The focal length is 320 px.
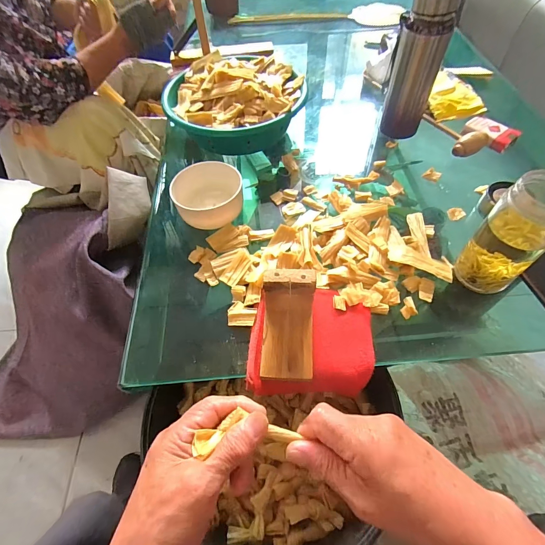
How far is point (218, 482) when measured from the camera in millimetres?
219

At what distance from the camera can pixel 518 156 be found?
688mm

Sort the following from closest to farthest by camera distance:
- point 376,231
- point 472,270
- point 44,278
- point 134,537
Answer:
1. point 134,537
2. point 472,270
3. point 376,231
4. point 44,278

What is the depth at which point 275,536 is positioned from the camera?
40.7 centimetres

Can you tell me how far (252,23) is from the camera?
3.166ft

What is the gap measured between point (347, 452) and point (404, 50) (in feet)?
1.925

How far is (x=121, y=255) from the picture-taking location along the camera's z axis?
60.1 centimetres

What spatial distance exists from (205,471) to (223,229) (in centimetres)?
34.1

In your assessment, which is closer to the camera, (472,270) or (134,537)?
(134,537)

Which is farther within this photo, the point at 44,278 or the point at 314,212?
the point at 44,278

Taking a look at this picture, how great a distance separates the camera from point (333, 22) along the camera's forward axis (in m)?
0.916

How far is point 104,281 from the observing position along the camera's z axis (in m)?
0.539

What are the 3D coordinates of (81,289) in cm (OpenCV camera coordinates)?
(-33.4, 2.9, 55.5)

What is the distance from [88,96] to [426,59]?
24.42 inches

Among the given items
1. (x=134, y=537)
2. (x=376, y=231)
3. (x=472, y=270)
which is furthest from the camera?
(x=376, y=231)

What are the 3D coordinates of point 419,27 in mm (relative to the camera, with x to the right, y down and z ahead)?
(221, -369, 477)

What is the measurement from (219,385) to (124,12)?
712 millimetres

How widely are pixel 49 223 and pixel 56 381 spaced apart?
13.12 inches

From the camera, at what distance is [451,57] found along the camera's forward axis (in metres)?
0.807

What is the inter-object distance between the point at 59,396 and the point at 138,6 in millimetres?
817

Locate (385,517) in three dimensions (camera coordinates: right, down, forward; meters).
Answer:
(0.076, 0.164, 0.211)

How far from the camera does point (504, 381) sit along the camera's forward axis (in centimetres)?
62.7

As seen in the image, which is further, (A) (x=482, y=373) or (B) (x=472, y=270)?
(A) (x=482, y=373)
